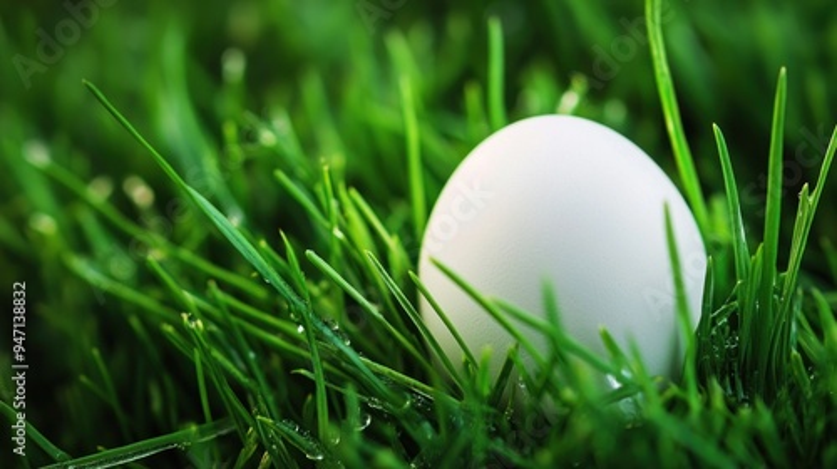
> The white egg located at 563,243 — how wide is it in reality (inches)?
1.8 inches
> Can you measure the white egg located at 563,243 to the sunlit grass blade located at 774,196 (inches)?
1.4 inches
